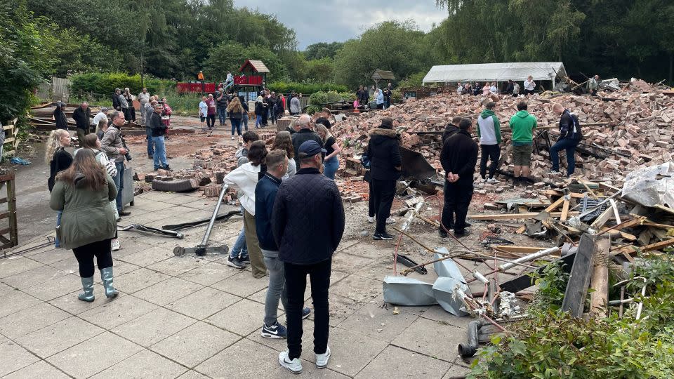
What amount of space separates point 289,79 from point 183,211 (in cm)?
5587

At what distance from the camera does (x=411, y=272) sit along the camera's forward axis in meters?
6.16

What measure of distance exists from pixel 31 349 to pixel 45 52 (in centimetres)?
1539

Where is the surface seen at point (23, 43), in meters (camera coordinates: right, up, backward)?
(-9.80, 4.58, -15.82)

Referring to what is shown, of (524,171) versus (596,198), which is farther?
(524,171)

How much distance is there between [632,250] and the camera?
5.74 m

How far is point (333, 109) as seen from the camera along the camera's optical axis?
1058 inches

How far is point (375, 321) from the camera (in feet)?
16.3

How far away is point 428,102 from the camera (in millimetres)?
20609

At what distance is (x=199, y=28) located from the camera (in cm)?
6103

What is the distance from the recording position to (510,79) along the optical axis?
29.8 metres

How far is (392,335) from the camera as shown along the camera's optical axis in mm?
4648

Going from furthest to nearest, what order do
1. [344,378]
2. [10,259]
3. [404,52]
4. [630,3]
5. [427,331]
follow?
[404,52]
[630,3]
[10,259]
[427,331]
[344,378]

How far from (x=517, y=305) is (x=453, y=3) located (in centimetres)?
3908

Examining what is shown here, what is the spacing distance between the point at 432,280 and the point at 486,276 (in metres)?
0.61

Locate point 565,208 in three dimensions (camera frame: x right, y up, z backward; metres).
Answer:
(3.42, -0.28, -7.57)

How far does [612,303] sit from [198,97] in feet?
102

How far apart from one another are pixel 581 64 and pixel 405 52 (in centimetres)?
1909

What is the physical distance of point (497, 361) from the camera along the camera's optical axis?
3.27 metres

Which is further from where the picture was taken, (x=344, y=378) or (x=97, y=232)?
(x=97, y=232)

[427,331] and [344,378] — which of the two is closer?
[344,378]

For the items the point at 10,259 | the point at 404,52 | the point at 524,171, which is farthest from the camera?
the point at 404,52

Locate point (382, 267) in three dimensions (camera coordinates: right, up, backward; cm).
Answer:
(58, -99, -645)
